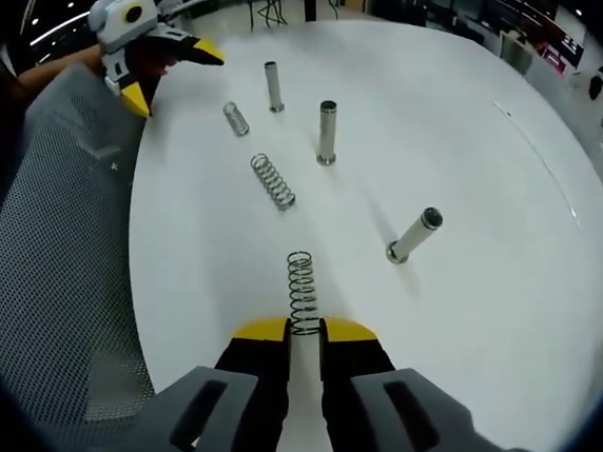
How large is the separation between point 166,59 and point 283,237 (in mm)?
275

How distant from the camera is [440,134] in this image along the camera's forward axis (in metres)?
0.205

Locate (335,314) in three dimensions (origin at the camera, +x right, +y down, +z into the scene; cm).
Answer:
(2.2, 5.7, 13.5)

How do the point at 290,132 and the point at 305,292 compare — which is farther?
the point at 290,132

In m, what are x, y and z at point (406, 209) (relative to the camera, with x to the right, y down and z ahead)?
(0.084, -0.013, 0.165)

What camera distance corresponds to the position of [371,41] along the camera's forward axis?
1.127ft

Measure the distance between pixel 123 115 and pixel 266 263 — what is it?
0.326m

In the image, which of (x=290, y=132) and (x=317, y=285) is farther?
(x=290, y=132)

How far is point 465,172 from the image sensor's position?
0.180 m

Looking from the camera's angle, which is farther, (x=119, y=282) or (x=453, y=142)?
(x=453, y=142)

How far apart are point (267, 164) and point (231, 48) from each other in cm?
38.5

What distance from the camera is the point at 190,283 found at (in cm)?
14.8

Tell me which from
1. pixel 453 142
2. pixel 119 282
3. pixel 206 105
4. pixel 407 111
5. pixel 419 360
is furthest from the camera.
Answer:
pixel 206 105

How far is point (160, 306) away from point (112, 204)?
15.4 centimetres

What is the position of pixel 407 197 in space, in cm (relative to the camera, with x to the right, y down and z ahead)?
(8.8, -2.3, 16.9)

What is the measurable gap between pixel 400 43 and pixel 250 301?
58.0 centimetres

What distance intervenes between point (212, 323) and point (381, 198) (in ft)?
0.516

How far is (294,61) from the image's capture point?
0.290m

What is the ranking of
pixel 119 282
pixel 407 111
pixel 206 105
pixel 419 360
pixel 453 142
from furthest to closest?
pixel 206 105
pixel 407 111
pixel 453 142
pixel 119 282
pixel 419 360

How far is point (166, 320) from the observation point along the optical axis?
135 millimetres

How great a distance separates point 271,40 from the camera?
0.355 meters

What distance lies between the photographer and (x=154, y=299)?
5.60 inches

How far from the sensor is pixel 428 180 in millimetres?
176
